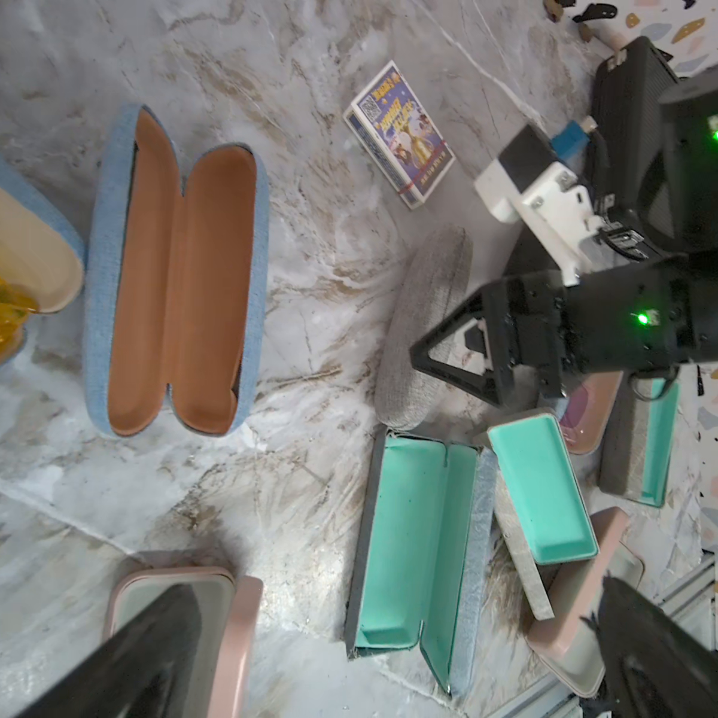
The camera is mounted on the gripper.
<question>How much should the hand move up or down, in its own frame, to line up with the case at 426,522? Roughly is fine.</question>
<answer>down: 17 cm</answer>
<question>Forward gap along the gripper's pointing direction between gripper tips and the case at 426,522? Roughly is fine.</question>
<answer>roughly 19 cm</answer>
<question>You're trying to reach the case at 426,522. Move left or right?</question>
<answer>right</answer>
